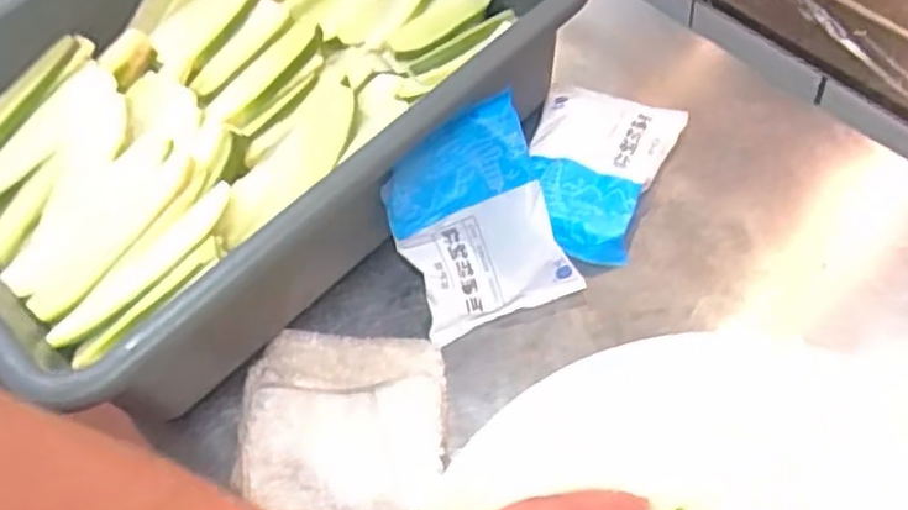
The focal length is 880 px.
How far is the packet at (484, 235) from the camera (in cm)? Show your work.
Edges: (461, 112), (539, 307)
True size: about 16.1 cm
Size in the image = sqrt((539 - 461)^2 + (307 - 112)^2) = 210 px
Depth = focal length * true size / size in the image = 880 * 16.1 / 210 = 67.5 cm
